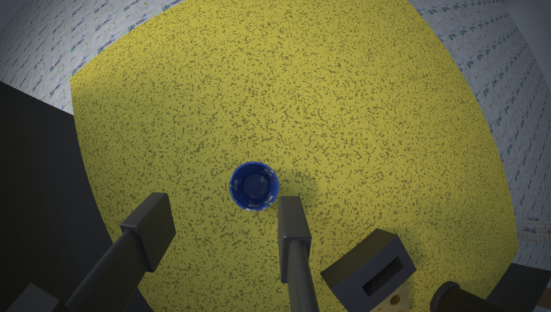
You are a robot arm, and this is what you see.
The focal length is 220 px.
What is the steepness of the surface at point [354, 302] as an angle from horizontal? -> 0°
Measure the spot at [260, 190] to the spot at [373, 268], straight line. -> 216 mm
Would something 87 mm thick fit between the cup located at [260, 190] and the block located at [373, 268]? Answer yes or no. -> Yes
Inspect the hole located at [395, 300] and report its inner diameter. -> 23 mm
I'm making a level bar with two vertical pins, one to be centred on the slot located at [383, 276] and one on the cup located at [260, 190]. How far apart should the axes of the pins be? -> 241 mm
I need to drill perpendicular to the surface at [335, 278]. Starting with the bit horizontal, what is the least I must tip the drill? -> 0°
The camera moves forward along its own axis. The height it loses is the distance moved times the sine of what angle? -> 82°
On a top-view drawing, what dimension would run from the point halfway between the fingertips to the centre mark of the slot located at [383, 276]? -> 238 mm
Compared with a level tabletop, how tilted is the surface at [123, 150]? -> 0°
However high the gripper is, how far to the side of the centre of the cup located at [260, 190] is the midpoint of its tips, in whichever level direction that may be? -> 17 mm
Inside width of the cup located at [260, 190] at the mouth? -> 60 mm
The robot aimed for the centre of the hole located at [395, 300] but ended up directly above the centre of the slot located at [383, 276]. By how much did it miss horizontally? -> 92 mm
